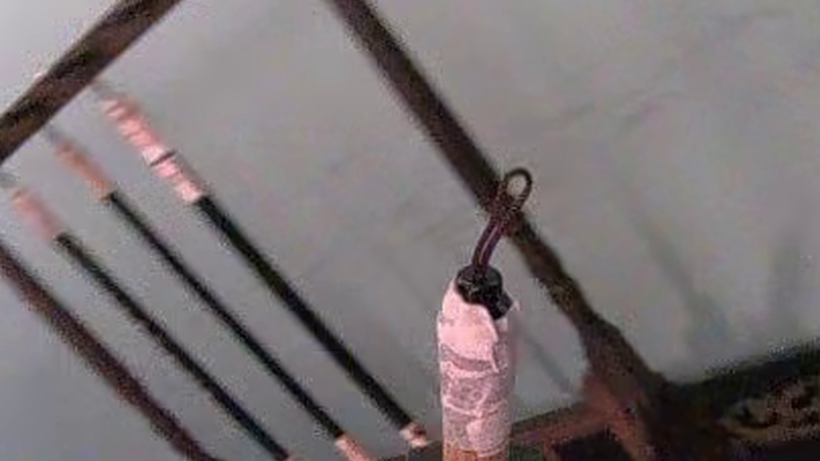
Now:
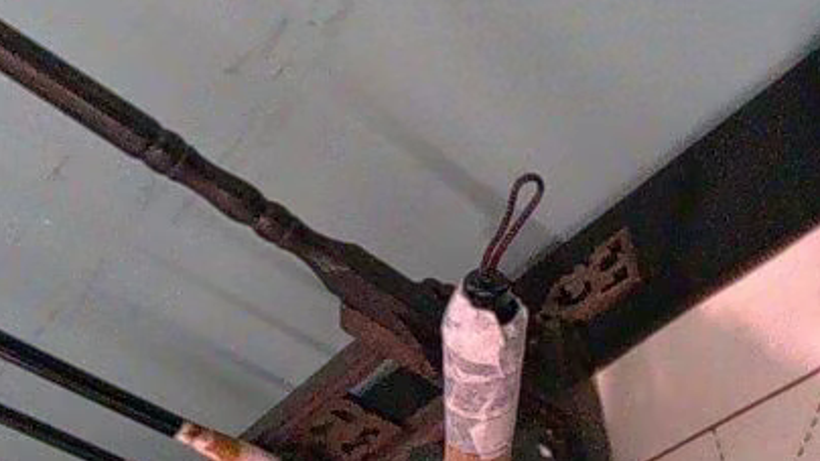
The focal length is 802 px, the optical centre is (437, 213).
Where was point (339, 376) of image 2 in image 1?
[557, 429]
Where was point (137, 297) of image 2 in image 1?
[357, 286]
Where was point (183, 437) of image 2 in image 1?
[407, 433]
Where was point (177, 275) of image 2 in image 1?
[400, 279]
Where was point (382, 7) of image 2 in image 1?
[678, 121]
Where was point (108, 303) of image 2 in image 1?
[331, 282]
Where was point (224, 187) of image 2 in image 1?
[540, 253]
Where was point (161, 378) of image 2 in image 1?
hidden
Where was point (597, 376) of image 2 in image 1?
out of view
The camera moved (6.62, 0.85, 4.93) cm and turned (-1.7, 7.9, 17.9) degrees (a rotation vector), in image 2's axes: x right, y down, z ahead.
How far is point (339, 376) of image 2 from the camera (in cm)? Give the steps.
In image 1: (557, 429)
Lens distortion: small
Corrected for the turn = (557, 429) rotated by (1.7, -7.9, -17.9) degrees = (502, 372)
Shift in x = 502 − 339 = 163 px
Pixels from centre = 502 − 437 = 65 px
Depth = (focal length × move right − pixels from centre × move ahead) ÷ shift = (802 × 6.62 − 65 × 4.93) ÷ 163 = (5309.24 − 320.45) ÷ 163 = 4988.79 ÷ 163 = 30.6 cm
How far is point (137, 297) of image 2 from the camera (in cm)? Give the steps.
In image 1: (357, 286)
Lens distortion: small
Corrected for the turn = (357, 286) rotated by (1.7, -7.9, -17.9) degrees = (269, 303)
Shift in x = 269 − 137 = 132 px
Pixels from centre = 269 − 437 = -168 px
Depth = (focal length × move right − pixels from centre × move ahead) ÷ shift = (802 × 6.62 − (-168) × 4.93) ÷ 132 = (5309.24 − (-828.24)) ÷ 132 = 6137.48 ÷ 132 = 46.5 cm
